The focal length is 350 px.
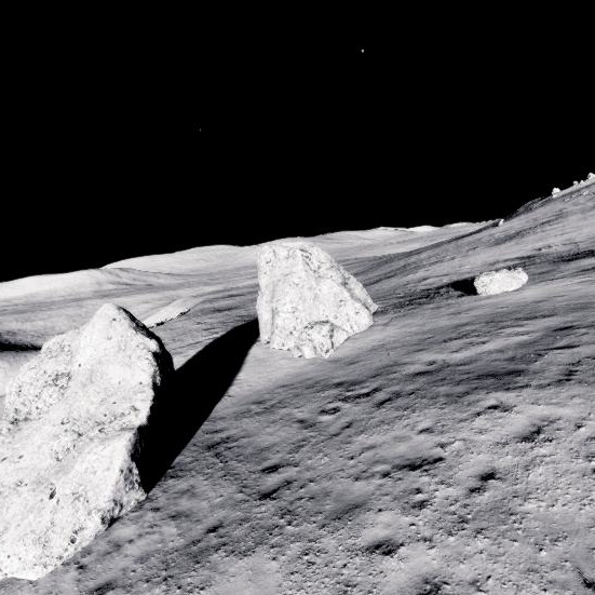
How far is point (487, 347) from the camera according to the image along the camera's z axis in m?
12.1

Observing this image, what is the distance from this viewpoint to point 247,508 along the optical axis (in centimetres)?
820

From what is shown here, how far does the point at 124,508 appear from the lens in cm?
961

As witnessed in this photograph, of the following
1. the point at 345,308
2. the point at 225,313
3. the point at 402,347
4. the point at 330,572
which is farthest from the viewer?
the point at 225,313

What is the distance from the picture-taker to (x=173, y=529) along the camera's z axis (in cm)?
841

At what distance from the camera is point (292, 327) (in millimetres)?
17891

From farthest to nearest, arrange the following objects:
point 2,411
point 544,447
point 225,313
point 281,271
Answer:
point 225,313
point 2,411
point 281,271
point 544,447

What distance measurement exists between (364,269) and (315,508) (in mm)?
64589

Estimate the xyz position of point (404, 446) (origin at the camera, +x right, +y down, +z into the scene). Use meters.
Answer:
(2.51, 3.49, 8.13)

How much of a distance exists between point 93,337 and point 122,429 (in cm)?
398

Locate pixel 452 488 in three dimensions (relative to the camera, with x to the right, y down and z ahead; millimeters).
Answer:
(2921, 3584, 6524)

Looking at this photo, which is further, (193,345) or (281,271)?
(193,345)

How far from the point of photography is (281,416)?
40.4 feet

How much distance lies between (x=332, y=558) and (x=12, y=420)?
11254mm

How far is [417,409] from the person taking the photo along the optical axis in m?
9.35

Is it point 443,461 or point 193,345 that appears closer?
point 443,461

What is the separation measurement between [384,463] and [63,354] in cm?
1160

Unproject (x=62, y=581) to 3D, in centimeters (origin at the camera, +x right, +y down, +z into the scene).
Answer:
(-522, 631, 798)

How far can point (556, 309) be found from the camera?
13.8 m

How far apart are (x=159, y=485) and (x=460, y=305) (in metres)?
16.1

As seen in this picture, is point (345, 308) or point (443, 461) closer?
point (443, 461)

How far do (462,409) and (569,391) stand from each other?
2360 millimetres

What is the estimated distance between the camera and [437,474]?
6939mm
